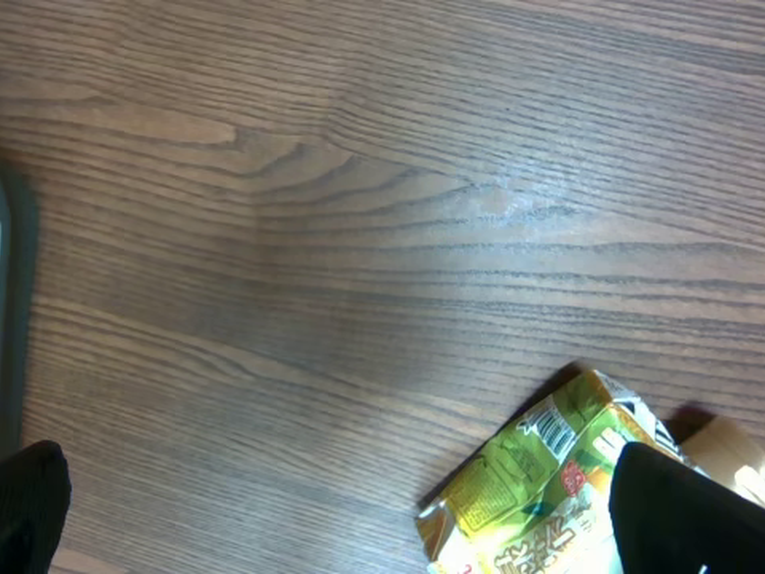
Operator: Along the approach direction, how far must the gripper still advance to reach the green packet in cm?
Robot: The green packet: 10.9 centimetres.
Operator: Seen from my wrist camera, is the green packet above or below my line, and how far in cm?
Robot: I'd say 14.4 centimetres down.
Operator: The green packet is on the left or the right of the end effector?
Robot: Confirmed: right.
